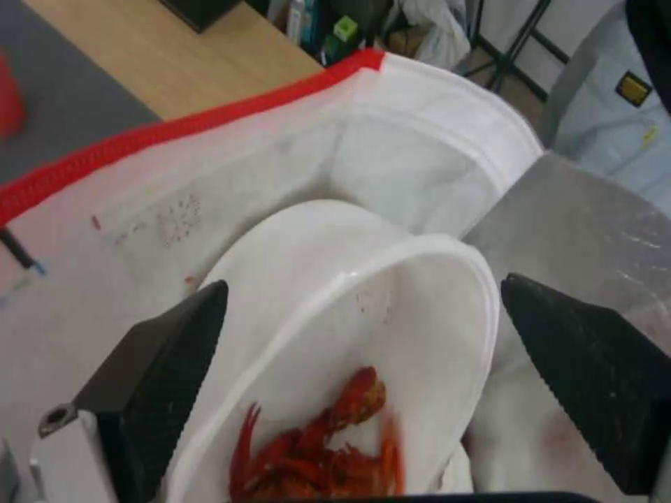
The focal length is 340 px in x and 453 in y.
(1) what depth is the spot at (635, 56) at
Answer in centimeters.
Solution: 64 centimeters.
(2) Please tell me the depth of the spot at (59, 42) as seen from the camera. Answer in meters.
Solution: 0.45 meters.
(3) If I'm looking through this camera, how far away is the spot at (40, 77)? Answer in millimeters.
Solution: 422 millimeters.
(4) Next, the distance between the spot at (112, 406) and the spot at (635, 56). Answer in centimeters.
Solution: 89 centimeters.
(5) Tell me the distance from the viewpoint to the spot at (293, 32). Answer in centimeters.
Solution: 87 centimeters.
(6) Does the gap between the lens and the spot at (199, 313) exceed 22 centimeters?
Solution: No.
